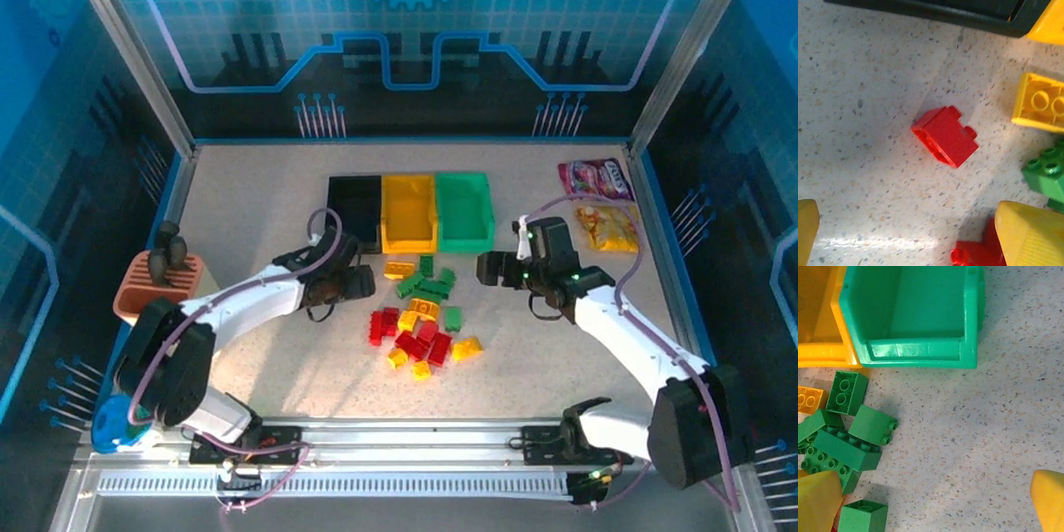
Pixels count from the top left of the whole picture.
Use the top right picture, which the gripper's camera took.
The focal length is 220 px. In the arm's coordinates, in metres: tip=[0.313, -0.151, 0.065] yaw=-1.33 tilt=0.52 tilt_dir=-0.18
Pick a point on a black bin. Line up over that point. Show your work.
Black bin: at (947, 14)
Where the gripper would land: (888, 182)
Offset right in the picture ≈ 0.029 m
Offset up in the picture ≈ 0.101 m
Picture right, in the arm's axes = (cos(yaw), sin(yaw)) = (cos(-1.33), sin(-1.33)) = (0.238, -0.971)
Picture up, in the arm's axes = (-sin(yaw), cos(yaw)) = (0.971, 0.238)
Move = offset right * picture right + offset up * picture up = 0.029 * (0.238, -0.971) + 0.101 * (0.971, 0.238) = (0.105, -0.004) m
New position = tip + move = (0.313, -0.151) + (0.105, -0.004) = (0.418, -0.155) m
Length of the move = sqrt(0.105^2 + (-0.004)^2) = 0.105 m
Lined up before the move (within 0.02 m)? 0.105 >= 0.02, so no
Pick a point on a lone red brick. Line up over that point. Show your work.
Lone red brick: at (945, 136)
Where the gripper would land: (888, 182)
Offset right in the picture ≈ 0.028 m
Offset up in the picture ≈ 0.032 m
Picture right, in the arm's axes = (cos(yaw), sin(yaw)) = (cos(-1.33), sin(-1.33)) = (0.238, -0.971)
Picture up, in the arm's axes = (-sin(yaw), cos(yaw)) = (0.971, 0.238)
Move = offset right * picture right + offset up * picture up = 0.028 * (0.238, -0.971) + 0.032 * (0.971, 0.238) = (0.038, -0.020) m
New position = tip + move = (0.313, -0.151) + (0.038, -0.020) = (0.351, -0.171) m
Length of the move = sqrt(0.038^2 + (-0.020)^2) = 0.043 m
Lined up before the move (within 0.02 m)? 0.043 >= 0.02, so no
